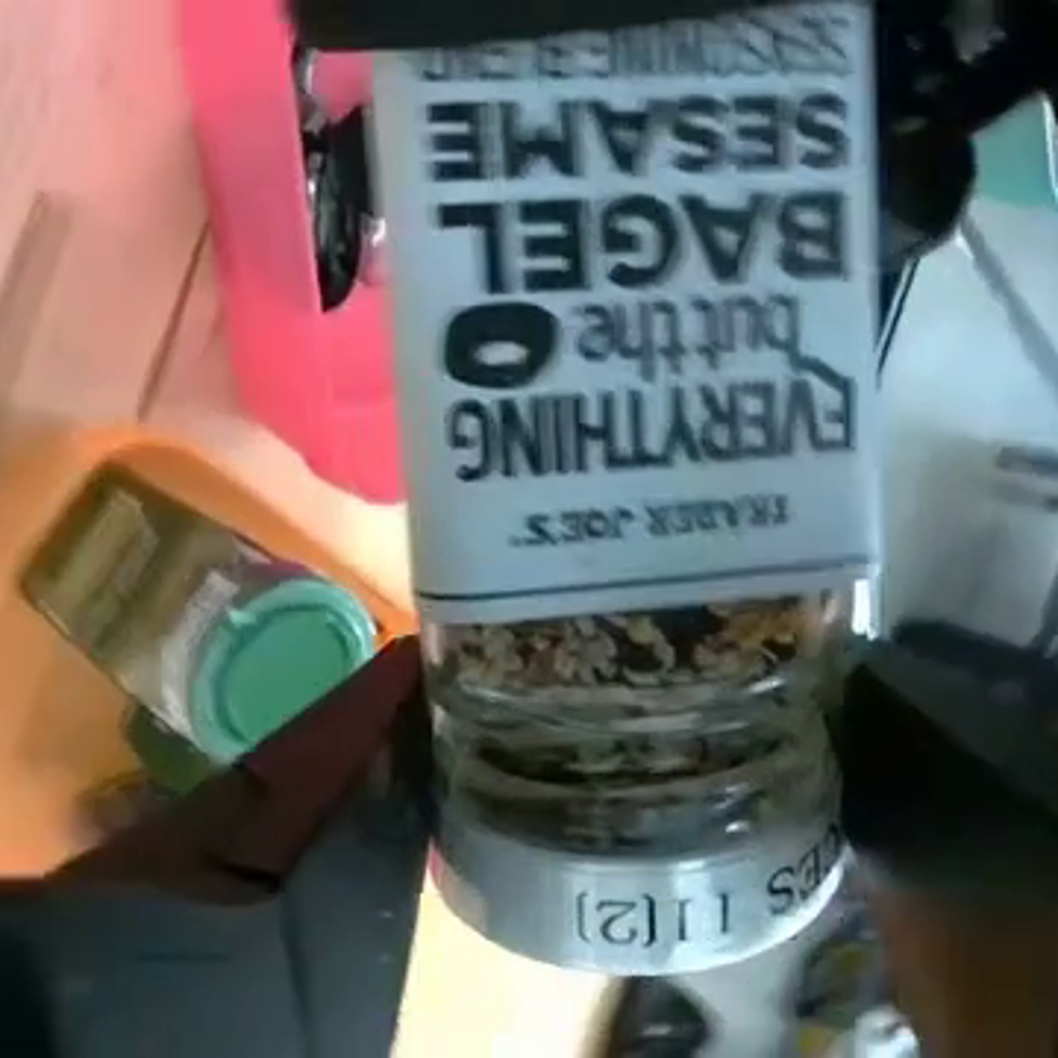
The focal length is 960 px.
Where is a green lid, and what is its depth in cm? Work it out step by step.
Position in the image: (283, 648)
Edges: (193, 716), (350, 598)
Span in the image = sqrt((350 - 193)^2 + (716 - 598)^2) = 196 px
Physical span: about 4.3 cm
Depth = focal length * physical span / span in the image = 960 * 4.3 / 196 = 21.1 cm
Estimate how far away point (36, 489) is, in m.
0.23
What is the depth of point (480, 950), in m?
0.46
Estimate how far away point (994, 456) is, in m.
3.07
